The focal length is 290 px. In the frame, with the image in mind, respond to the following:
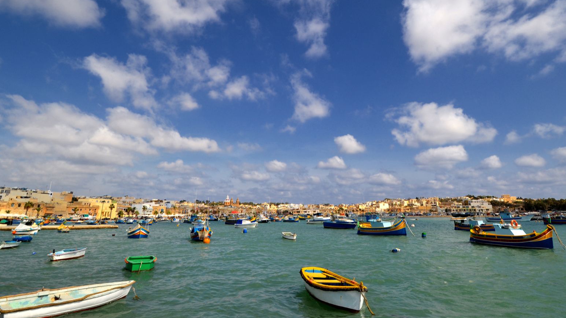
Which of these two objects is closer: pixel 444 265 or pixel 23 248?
pixel 444 265

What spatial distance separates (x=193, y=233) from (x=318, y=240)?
22516 mm

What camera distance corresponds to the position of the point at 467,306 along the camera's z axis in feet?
45.1

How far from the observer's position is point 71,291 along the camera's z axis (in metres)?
15.4

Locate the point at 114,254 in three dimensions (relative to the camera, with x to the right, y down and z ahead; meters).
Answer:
(-19.22, 11.19, 35.74)

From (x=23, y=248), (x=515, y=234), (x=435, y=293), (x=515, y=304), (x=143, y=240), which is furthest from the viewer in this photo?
(x=143, y=240)

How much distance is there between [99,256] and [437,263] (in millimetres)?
34928

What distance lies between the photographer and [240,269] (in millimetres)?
25518

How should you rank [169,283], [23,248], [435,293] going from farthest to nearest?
[23,248], [169,283], [435,293]

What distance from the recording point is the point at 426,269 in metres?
22.9

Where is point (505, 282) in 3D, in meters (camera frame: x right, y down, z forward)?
(14.94, 8.32, 17.89)

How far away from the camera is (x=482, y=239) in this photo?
3648cm

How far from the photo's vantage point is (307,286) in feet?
52.6

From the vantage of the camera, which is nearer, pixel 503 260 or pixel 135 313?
pixel 135 313

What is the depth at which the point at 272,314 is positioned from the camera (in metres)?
14.0

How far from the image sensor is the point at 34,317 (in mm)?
14060

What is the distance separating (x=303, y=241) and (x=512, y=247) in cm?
3055

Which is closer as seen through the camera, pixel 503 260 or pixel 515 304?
pixel 515 304

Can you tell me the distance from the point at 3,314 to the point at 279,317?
11.6m

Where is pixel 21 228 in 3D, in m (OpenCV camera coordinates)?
(-47.46, 12.87, 58.15)

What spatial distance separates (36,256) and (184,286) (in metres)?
25.2

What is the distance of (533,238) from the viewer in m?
30.6

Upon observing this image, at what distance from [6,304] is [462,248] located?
137ft
